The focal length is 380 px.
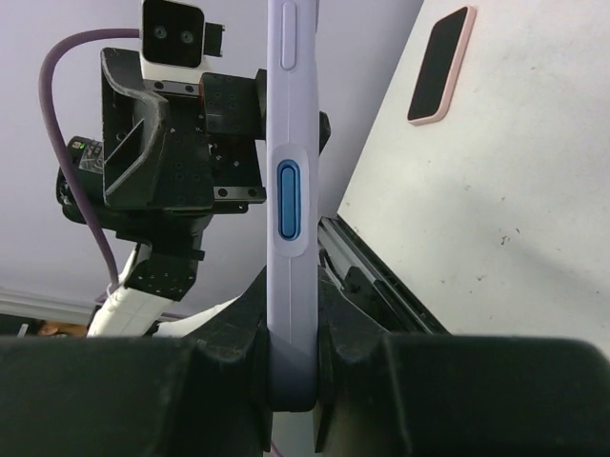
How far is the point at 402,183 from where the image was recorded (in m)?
0.531

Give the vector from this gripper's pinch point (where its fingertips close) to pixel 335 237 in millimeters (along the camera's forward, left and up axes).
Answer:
(528, -62, 0)

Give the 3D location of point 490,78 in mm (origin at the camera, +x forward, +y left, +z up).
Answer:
(418, -211, 167)

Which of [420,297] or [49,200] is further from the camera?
[49,200]

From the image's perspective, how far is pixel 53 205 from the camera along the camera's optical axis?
0.611m

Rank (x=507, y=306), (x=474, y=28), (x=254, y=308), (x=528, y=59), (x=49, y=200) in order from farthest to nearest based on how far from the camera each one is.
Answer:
1. (x=49, y=200)
2. (x=474, y=28)
3. (x=528, y=59)
4. (x=507, y=306)
5. (x=254, y=308)

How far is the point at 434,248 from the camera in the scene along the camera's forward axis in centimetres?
43.7

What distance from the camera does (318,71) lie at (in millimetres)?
648

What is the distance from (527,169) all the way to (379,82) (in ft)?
1.308

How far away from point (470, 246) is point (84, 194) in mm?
355

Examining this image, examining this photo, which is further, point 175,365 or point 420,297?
point 420,297

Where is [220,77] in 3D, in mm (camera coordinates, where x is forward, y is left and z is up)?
(256, 56, 103)

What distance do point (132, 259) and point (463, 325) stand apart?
1.095ft

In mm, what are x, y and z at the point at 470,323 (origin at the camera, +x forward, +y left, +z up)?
(362, -162, -93)

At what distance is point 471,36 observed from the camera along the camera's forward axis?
46.7 centimetres

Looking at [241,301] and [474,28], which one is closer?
[241,301]

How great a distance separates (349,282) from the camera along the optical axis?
0.575 meters

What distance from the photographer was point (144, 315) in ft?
1.354

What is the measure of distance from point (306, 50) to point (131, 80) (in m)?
0.166

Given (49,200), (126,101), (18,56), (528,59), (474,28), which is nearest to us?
(126,101)

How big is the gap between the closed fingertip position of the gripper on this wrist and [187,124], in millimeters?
140

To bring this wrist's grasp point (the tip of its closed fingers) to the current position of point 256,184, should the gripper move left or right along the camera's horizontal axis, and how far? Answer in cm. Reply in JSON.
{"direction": "left", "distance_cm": 2.8}

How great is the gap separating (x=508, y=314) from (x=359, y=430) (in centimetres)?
32.9

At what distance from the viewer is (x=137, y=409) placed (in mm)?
30

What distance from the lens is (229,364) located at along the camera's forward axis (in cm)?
4.2

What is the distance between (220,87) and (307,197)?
0.636 ft

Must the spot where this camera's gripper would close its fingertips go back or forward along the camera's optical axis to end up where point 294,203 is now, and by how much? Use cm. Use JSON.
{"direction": "back", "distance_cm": 5.9}
